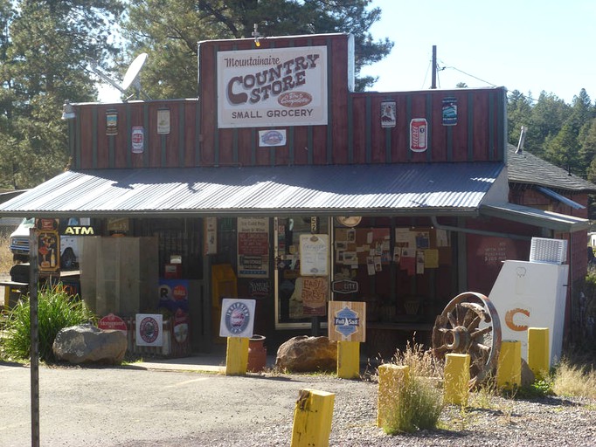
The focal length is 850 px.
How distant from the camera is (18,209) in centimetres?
1442

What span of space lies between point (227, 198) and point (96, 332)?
2954 millimetres

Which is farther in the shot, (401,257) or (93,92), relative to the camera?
(93,92)

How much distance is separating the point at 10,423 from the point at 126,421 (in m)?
1.16

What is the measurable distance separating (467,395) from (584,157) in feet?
229

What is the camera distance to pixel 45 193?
15391mm

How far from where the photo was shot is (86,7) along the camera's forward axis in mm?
41312

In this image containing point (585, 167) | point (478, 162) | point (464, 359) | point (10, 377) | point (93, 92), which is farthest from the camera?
point (585, 167)

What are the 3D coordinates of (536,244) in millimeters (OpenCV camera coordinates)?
(3387, 292, 12148)

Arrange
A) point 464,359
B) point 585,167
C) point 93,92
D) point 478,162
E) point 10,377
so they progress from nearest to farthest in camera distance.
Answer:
point 464,359 → point 10,377 → point 478,162 → point 93,92 → point 585,167

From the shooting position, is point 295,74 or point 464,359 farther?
point 295,74

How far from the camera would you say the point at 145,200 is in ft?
46.2

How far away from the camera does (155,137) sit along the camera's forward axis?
1595 centimetres

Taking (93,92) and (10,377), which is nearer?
(10,377)

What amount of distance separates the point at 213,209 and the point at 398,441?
6488 millimetres

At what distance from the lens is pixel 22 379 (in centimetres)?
1108

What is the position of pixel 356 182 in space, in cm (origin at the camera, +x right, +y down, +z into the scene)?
(97, -68, 1404)

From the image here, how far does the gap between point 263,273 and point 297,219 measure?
119cm

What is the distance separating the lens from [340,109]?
15.1m

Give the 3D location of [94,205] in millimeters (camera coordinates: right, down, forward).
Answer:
(-3358, -296, 14117)

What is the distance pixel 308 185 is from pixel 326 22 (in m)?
16.4

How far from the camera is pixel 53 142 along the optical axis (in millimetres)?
34781

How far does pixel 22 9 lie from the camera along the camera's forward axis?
1540 inches
